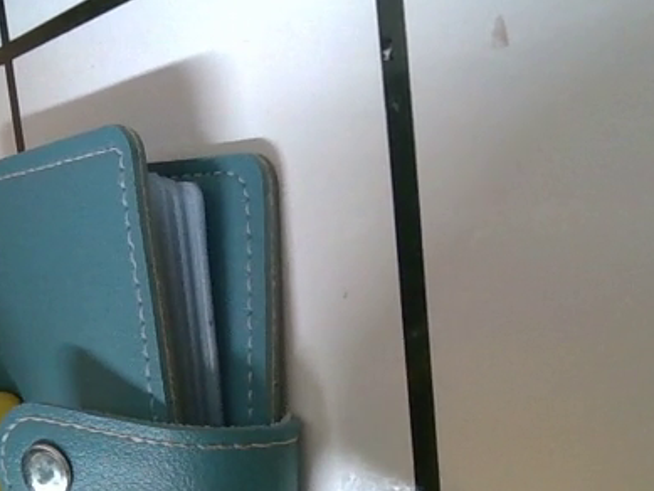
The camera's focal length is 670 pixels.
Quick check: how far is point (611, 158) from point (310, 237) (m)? 0.042
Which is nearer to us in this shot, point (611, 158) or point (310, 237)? point (611, 158)
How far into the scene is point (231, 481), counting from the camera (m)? 0.096
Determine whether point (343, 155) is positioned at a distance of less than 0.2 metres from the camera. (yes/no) Yes
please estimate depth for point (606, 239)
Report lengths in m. 0.074
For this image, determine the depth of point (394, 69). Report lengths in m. 0.088
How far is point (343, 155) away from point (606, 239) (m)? 0.036
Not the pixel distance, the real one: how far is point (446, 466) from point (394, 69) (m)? 0.052
